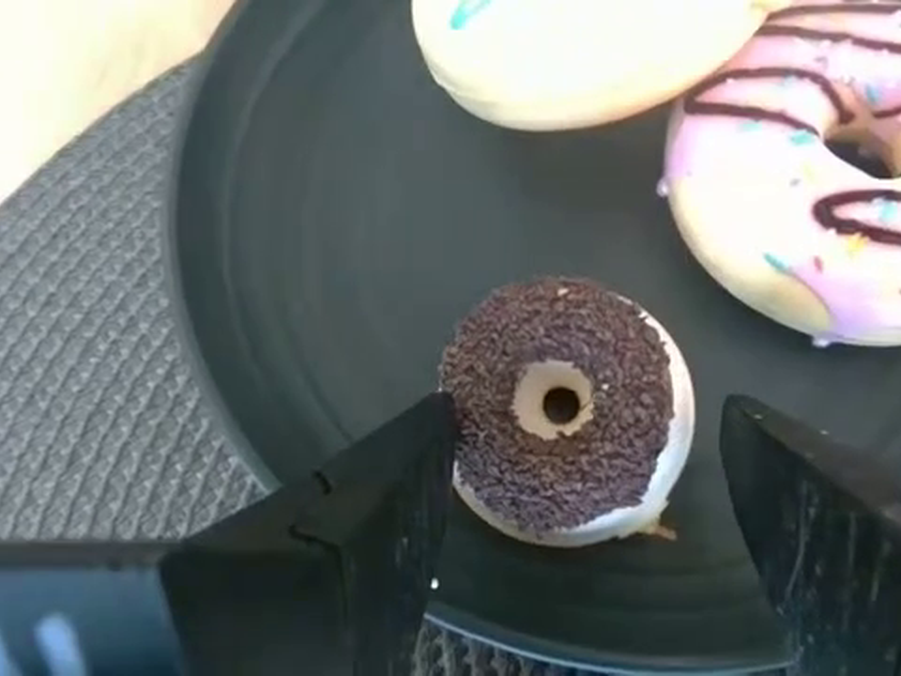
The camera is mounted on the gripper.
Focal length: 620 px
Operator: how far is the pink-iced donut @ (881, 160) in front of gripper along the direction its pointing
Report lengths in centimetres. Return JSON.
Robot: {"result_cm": 4.8}
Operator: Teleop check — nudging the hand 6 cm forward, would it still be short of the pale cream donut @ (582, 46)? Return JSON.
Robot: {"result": false}
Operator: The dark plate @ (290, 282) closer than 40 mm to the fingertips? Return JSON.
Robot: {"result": false}
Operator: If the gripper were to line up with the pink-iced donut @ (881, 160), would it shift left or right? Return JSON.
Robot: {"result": "right"}
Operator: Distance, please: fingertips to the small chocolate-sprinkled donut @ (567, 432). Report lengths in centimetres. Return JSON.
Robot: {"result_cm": 0.7}
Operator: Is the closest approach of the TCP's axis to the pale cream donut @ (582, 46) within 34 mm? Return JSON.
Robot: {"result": false}
